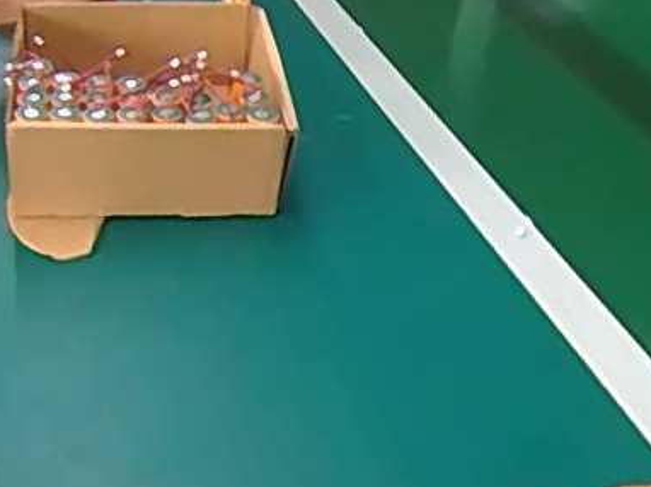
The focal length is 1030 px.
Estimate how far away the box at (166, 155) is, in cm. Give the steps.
Edge pixels: (4, 130), (297, 130)
Real span ≈ 21.7 cm
Span in pixels = 297 − 4 = 293 px
Depth = focal length × real span / span in pixels = 1030 × 21.7 / 293 = 76.3 cm
